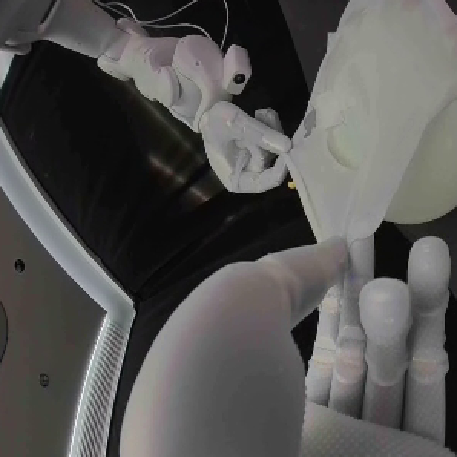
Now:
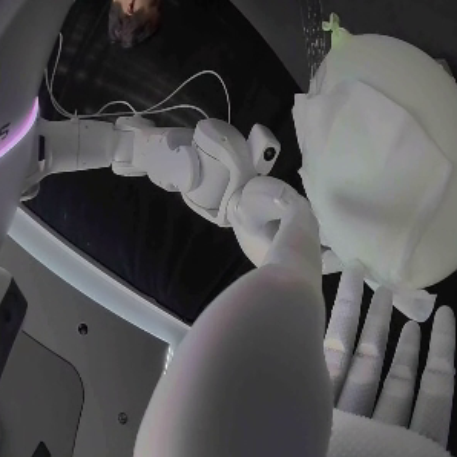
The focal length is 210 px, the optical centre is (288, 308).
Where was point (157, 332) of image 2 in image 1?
[97, 296]
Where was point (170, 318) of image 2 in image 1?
[113, 285]
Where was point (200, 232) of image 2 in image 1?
[163, 199]
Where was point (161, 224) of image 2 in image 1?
[126, 178]
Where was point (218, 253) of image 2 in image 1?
[177, 228]
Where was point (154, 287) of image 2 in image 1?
[102, 246]
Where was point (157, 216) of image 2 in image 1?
[123, 168]
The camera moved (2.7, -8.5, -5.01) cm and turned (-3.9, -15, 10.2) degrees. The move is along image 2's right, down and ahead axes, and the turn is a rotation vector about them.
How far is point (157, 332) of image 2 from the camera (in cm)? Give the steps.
In image 1: (97, 296)
Lens distortion: too large to triangulate
Estimated depth ≈ 132.5 cm
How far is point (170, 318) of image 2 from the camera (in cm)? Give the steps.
In image 1: (113, 285)
Lens distortion: too large to triangulate
Estimated depth ≈ 145.4 cm
